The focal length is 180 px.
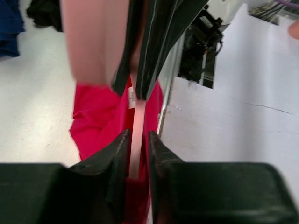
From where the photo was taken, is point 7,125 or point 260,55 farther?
point 260,55

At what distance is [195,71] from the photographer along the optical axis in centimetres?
53.7

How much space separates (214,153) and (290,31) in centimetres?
59.6

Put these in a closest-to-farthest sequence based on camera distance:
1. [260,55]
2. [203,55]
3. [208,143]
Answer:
[208,143] < [203,55] < [260,55]

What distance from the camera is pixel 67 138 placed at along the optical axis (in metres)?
0.419

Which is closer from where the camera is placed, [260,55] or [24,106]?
[24,106]

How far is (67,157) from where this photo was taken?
0.407m

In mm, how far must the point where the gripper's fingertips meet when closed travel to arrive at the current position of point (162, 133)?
322

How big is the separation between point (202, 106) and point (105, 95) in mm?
266

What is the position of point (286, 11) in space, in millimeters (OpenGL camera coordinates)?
(526, 384, -682)

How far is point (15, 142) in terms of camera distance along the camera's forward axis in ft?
1.299

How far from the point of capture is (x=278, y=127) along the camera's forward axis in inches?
21.51

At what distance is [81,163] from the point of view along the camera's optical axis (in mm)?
81

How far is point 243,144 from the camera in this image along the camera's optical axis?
50.5cm

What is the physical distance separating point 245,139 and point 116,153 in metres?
0.515

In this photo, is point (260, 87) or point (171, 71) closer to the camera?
point (171, 71)

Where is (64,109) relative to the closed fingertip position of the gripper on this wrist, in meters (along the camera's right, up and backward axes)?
(-0.191, 0.028, -0.289)

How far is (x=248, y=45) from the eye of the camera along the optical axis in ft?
2.062

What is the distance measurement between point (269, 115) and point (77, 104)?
1.818 ft

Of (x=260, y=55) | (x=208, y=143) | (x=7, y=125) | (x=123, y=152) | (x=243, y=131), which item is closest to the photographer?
(x=123, y=152)

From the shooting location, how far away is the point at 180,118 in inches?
19.26

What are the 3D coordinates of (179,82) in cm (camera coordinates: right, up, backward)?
(9.7, 8.8, -52.3)

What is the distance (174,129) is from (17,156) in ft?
1.192

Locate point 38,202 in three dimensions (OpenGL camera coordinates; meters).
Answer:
(-0.018, -0.015, -0.031)

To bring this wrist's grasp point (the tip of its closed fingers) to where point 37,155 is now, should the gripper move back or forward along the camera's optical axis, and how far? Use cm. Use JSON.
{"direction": "forward", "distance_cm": 24.7}

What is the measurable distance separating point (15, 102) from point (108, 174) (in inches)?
18.08

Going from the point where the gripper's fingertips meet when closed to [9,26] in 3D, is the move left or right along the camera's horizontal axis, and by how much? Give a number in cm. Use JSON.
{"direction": "left", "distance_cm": 23.0}
